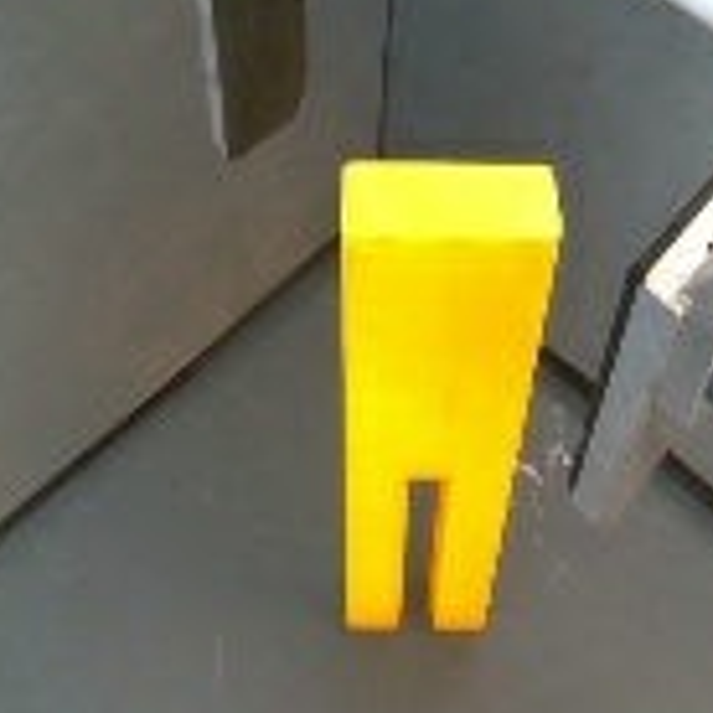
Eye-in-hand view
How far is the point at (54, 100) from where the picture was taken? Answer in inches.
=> 12.1 in
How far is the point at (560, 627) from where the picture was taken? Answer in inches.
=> 12.0 in
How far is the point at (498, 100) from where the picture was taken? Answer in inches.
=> 15.1 in
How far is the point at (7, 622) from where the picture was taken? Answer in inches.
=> 12.0 in
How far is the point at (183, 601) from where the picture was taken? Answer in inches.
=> 12.2 in
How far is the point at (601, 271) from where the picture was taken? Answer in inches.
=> 13.9 in
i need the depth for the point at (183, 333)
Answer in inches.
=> 14.3 in
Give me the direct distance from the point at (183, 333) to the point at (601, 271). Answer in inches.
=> 7.3 in
